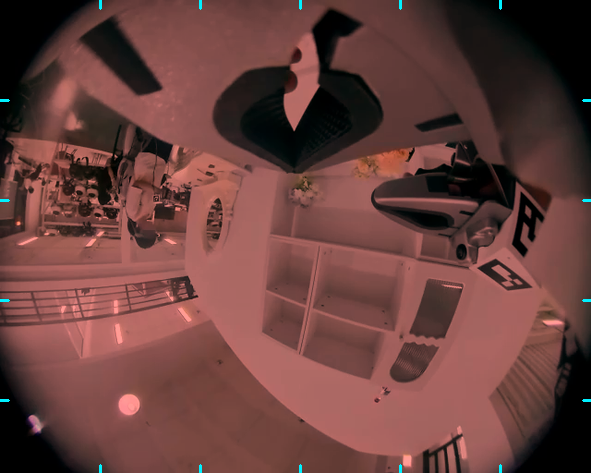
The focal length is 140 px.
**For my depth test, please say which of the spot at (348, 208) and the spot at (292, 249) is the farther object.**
spot at (292, 249)

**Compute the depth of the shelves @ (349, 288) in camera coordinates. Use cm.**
75.7

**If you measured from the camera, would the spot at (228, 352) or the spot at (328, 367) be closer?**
spot at (328, 367)

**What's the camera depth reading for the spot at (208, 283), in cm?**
151.8

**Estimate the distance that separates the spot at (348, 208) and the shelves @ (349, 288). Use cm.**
47.5

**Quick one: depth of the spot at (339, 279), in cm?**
78.9

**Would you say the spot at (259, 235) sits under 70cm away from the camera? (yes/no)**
No

